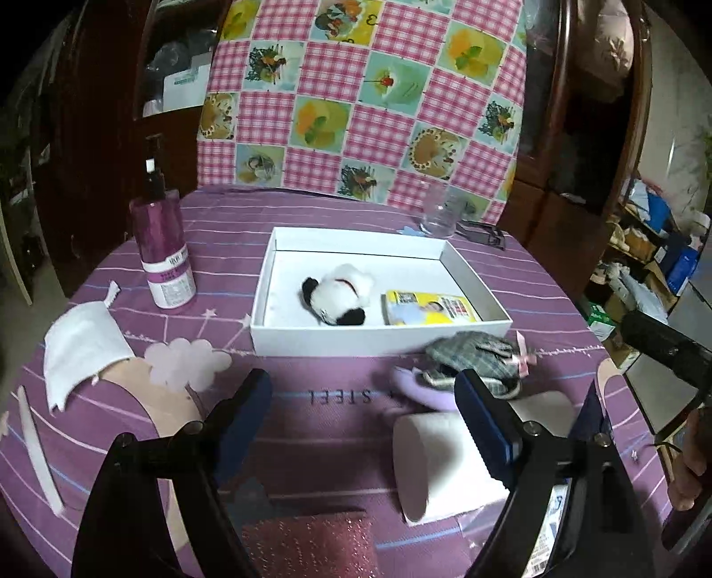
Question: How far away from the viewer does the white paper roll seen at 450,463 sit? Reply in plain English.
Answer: Roughly 0.126 meters.

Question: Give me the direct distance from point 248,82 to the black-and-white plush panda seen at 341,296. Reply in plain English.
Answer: Around 0.515 meters.

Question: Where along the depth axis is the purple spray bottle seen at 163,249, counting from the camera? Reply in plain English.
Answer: I'd estimate 0.212 meters.

